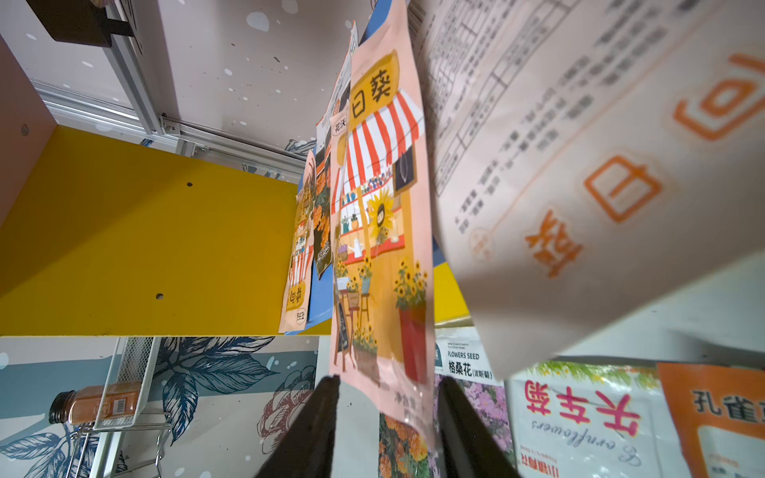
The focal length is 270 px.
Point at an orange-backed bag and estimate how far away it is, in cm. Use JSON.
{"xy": [383, 341], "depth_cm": 11.8}
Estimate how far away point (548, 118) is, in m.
0.06
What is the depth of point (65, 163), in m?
0.28
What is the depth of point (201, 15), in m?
0.40
